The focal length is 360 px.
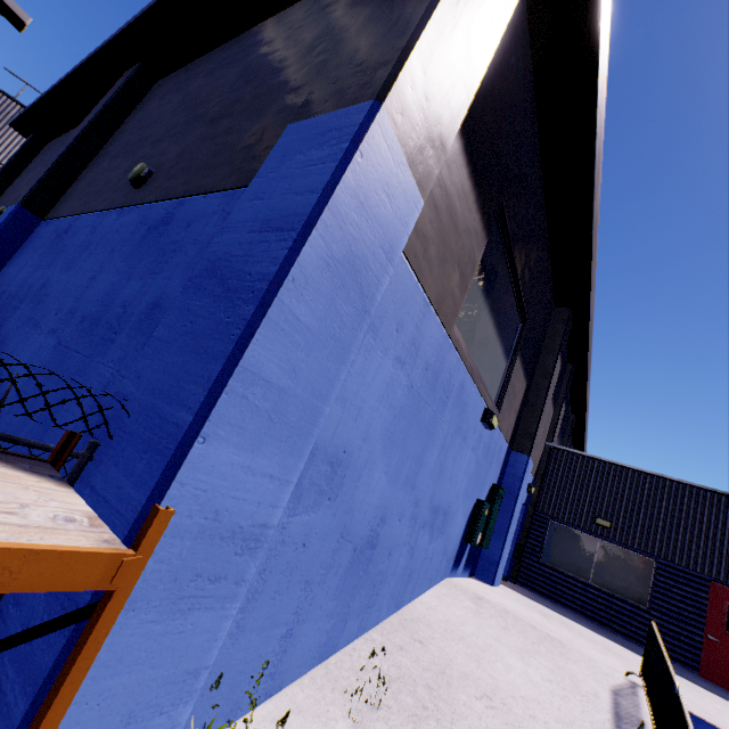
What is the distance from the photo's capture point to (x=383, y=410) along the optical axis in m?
4.35

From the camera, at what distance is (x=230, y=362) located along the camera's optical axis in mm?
2016

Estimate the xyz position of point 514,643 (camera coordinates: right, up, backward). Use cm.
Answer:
(242, -450, -589)

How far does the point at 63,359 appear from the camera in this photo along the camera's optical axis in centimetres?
435

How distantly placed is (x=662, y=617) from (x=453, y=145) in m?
14.0

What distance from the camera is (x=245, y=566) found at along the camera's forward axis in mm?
2336

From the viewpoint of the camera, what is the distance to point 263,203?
2.66 m

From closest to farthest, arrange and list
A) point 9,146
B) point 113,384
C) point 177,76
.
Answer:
point 113,384 → point 177,76 → point 9,146

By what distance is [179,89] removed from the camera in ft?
27.1

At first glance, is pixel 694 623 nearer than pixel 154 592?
No

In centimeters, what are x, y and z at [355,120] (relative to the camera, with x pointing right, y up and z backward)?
(-6, 173, -258)

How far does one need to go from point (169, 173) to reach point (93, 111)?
664 cm

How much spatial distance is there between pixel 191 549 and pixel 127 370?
2.23m

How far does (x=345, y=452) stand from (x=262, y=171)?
2.74 meters

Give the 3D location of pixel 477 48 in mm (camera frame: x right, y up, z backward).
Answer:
(1114, 3108, -3584)

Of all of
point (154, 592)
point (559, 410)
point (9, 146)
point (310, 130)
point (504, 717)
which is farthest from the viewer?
point (9, 146)

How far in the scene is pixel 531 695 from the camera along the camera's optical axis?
187 inches

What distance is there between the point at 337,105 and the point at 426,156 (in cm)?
85

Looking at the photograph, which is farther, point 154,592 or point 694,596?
point 694,596

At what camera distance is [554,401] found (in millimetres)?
13695

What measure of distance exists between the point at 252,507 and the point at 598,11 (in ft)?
26.2

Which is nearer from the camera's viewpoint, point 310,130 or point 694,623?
point 310,130

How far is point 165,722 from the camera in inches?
81.1
